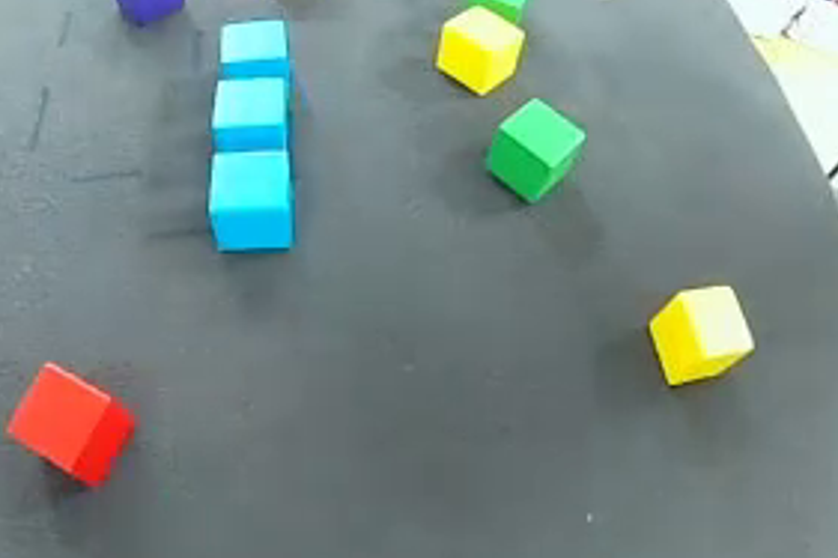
Q: A horizontal scan of the image sees the blue cube at 251,195 before the yellow cube at 702,338. At which edge, right or left, does the scan finish?
A: right
Q: If the blue cube at 251,195 were pushed toward the left edge of the photo, would it get horizontally farther from the red cube at 73,422?
A: no
Q: Spin the picture a full turn in its own plane. Which side of the red cube at 73,422 is the yellow cube at 702,338 on then, right or left?
A: right
